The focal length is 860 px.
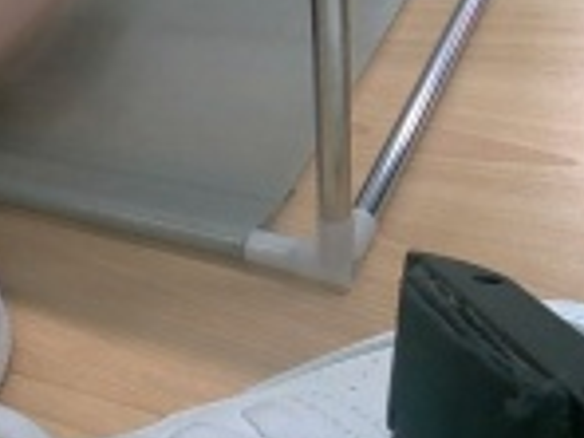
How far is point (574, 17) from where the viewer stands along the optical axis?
0.390 metres

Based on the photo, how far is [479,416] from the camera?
0.084 m

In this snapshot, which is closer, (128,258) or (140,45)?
(128,258)

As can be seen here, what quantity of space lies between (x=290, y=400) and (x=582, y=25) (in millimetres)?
274

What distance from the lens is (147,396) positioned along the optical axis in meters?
0.250

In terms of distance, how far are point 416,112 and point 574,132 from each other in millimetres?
54

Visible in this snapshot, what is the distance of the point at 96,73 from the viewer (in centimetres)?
38.6

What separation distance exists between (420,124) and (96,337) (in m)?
0.145

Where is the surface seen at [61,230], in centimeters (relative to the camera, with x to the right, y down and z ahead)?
(-8.5, 0.4, 30.8)

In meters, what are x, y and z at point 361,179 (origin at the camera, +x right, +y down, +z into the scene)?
(0.023, -0.014, 0.320)

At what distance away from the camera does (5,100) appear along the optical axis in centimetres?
37.5

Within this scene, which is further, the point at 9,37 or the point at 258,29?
the point at 258,29

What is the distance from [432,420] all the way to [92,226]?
0.769ft

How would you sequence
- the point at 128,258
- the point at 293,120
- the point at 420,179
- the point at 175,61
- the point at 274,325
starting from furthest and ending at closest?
the point at 175,61
the point at 293,120
the point at 420,179
the point at 128,258
the point at 274,325

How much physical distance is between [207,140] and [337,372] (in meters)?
0.179

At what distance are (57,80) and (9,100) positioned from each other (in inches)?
0.93

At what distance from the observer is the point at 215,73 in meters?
0.377

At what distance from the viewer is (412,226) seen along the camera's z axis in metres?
0.300

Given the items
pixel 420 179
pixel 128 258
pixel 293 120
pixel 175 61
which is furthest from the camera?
pixel 175 61

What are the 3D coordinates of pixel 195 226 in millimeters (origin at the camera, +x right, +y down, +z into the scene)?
(-34, 3, 296)

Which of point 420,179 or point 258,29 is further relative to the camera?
point 258,29

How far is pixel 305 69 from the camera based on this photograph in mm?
372

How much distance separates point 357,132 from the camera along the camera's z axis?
1.117 ft
